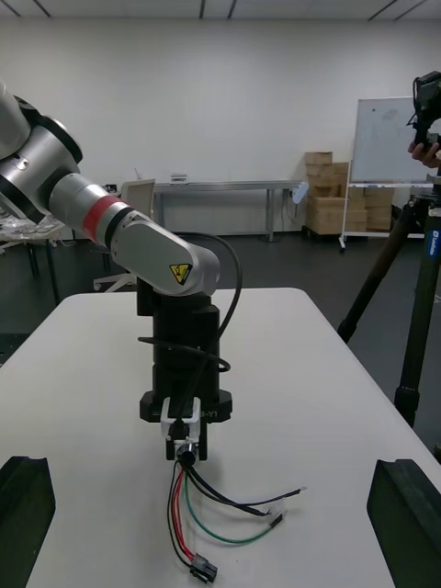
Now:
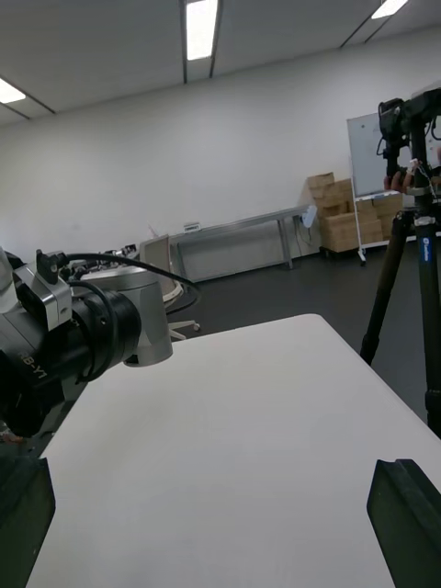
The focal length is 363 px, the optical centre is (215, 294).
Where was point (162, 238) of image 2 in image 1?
[147, 182]
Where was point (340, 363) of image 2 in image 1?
[323, 344]
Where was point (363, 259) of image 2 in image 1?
[343, 246]
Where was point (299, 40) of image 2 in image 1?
[330, 0]
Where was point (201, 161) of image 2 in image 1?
[202, 110]
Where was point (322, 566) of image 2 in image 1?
[292, 563]
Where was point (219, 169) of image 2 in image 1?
[218, 123]
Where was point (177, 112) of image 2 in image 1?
[186, 50]
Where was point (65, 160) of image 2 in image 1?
[54, 75]
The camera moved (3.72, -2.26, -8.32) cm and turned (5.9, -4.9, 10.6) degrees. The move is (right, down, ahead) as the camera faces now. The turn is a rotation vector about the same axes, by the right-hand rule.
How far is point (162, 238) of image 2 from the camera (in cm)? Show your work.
Same point in image 1: (147, 182)
Lens distortion: small
Without the rotation = (147, 182) rotated by (-5.9, 4.9, -10.6) degrees = (165, 234)
Parallax in y = 234 - 238 = -4 px, too small to triangulate
Depth ≈ 326.8 cm
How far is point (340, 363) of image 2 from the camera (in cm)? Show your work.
Same point in image 1: (323, 344)
Lens distortion: small
Without the rotation = (323, 344) rotated by (-5.9, 4.9, -10.6) degrees = (371, 360)
Parallax in x = 371 - 340 = 31 px
Pixels from centre = 371 - 215 = 156 px
Depth = (focal length * move right - pixels from centre * move ahead) / parallax = (363 * 3.72 - 156 * (-8.32)) / 31 = (1350.36 - (-1297.92)) / 31 = 2648.28 / 31 = 85.4 cm
